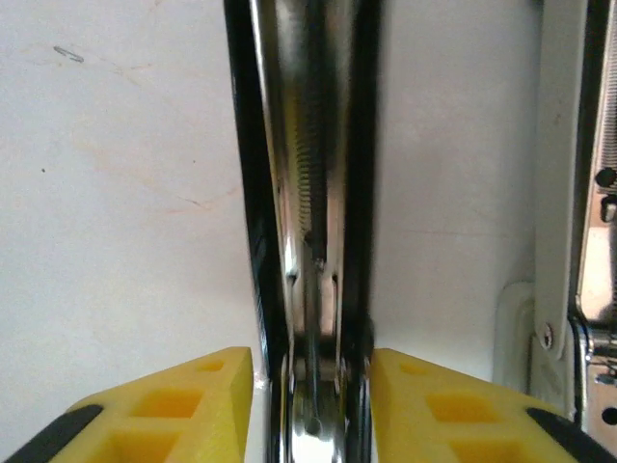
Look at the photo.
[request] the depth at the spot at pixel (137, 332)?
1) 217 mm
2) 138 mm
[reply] 2
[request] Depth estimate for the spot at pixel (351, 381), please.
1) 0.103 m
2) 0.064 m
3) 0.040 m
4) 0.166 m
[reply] 1
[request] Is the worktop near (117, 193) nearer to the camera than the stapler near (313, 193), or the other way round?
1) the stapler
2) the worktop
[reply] 1
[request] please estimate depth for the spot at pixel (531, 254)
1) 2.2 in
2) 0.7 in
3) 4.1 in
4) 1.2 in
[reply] 3
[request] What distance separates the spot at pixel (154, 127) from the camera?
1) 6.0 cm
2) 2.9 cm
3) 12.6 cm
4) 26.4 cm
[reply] 3
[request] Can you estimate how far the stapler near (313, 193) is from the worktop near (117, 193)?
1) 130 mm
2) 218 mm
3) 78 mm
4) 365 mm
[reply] 3
